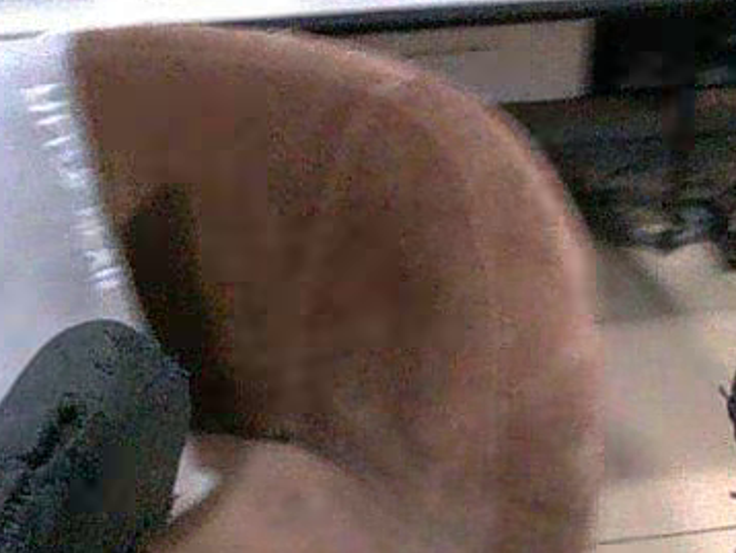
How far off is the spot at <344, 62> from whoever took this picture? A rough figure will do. 77 centimeters
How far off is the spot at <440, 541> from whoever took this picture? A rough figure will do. 61 centimeters
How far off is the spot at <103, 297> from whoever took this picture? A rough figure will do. 61 centimeters
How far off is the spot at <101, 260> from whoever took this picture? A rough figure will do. 61 centimeters
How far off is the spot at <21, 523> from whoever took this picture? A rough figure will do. 6 centimeters
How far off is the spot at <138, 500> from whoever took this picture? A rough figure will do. 8 centimeters
